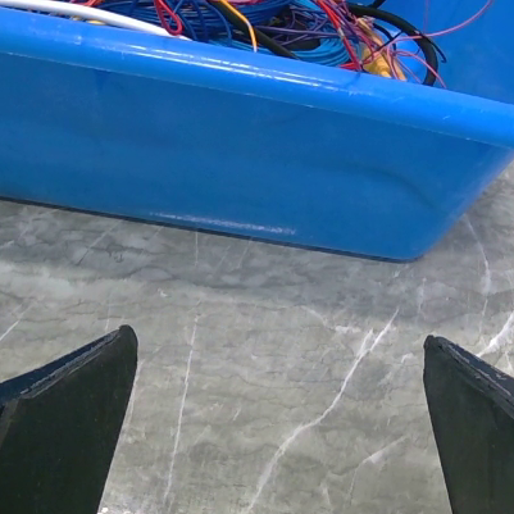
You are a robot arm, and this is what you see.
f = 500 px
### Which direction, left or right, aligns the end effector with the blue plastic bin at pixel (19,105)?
left

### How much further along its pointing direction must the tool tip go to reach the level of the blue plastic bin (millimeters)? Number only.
108

